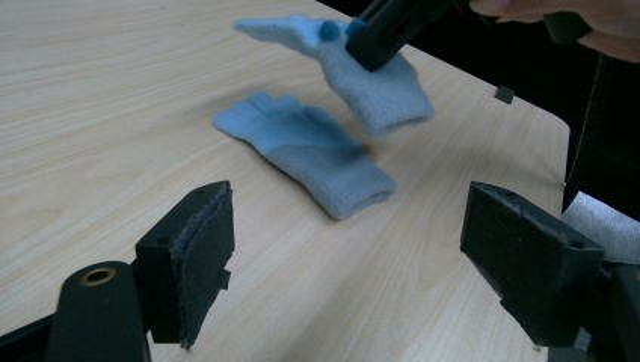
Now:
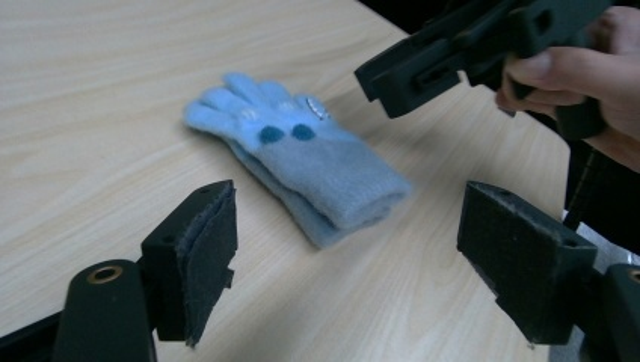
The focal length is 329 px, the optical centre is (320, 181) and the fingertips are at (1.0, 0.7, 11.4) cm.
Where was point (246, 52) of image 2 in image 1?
[257, 72]
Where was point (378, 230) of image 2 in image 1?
[387, 204]
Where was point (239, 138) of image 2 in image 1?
[258, 138]
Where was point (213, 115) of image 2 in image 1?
[234, 124]
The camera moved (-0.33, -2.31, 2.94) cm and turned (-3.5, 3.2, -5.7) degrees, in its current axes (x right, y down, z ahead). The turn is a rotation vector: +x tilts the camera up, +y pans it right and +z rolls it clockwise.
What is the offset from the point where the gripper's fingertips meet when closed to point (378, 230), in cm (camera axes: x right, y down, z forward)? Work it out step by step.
Match in image 1: (387, 204)
Lens distortion: small
Corrected for the turn = (387, 204) rotated by (3.5, -3.2, 5.7) degrees = (366, 189)
Disparity in y = 189 − 230 = -41 px
Pixels from centre = 189 − 181 = 8 px
Depth = (focal length × move down − pixels from centre × move ahead) / disparity = (329 × (-2.31) − 8 × 2.94) / (-41) = (-759.99 − 23.52) / (-41) = -783.51 / (-41) = 19.1 cm
Right of the camera = (x − centre x) × depth / focal length = (378 − 320) × 19.1 / 329 = 3.4 cm
Down from the camera = (y − centre y) × depth / focal length = (230 − 181) × 19.1 / 329 = 2.8 cm
From the fingertips = (right, down, depth) − fingertips = (3.4, 2.8, 19.1) − (1.0, 0.7, 11.4) = (2.4, 2.1, 7.7) cm
Is that point where the fingertips would close? no
